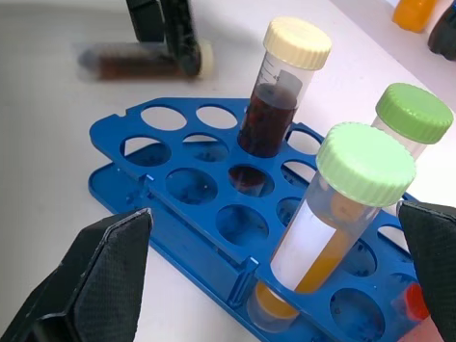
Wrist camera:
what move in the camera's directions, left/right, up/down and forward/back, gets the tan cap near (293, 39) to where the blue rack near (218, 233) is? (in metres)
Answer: left by 0.036 meters, down by 0.092 meters, forward by 0.011 meters
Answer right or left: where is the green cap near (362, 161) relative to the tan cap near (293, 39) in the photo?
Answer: right
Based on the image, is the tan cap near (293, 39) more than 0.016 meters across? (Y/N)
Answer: Y
